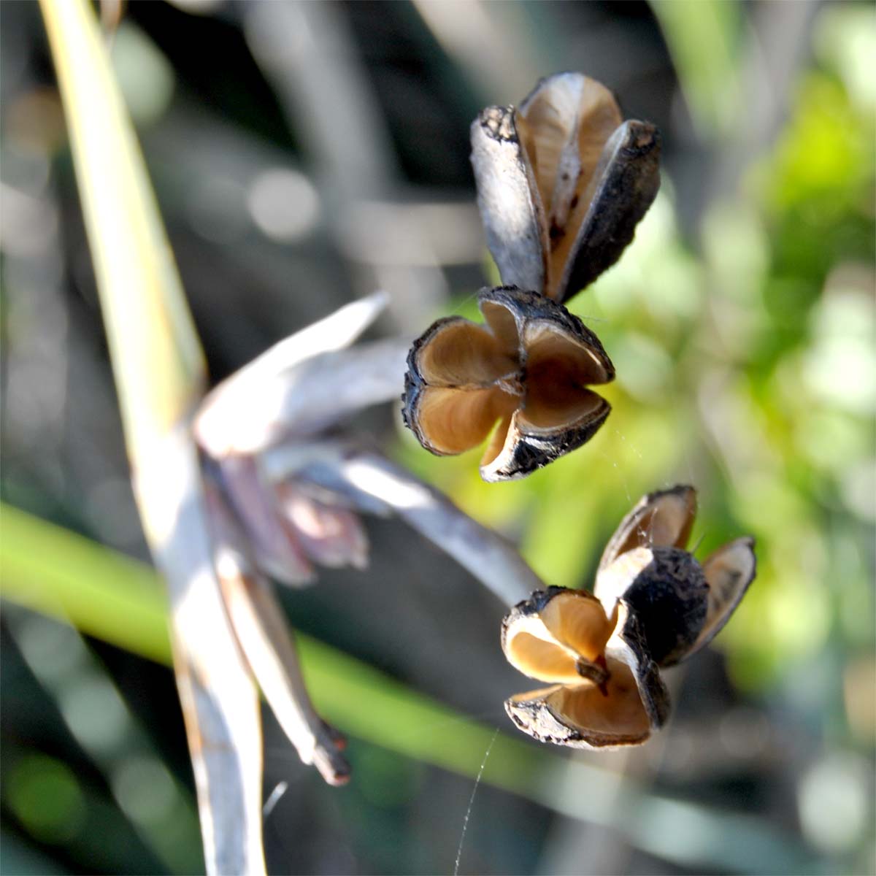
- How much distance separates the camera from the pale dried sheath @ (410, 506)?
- The pale dried sheath @ (410, 506) sits about 9.9 cm away.
